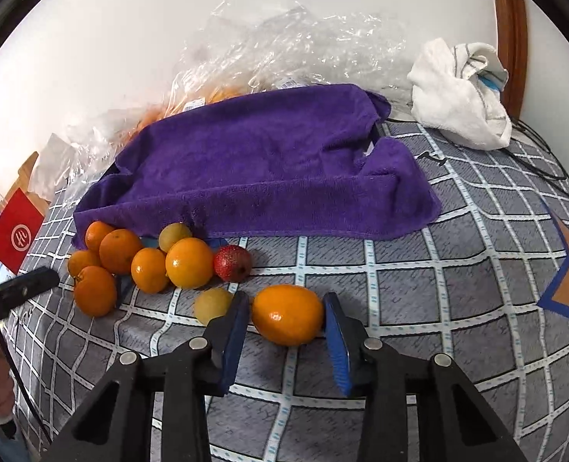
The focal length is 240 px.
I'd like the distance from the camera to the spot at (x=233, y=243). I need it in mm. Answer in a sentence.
The depth is 169 mm.
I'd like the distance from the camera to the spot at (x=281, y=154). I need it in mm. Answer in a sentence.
The depth is 223 mm.
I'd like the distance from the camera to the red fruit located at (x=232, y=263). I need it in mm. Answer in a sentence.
The depth is 139 mm.
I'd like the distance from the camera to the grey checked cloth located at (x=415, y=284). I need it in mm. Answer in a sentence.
The depth is 119 mm.
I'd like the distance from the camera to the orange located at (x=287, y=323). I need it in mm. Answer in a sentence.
The depth is 99 mm.
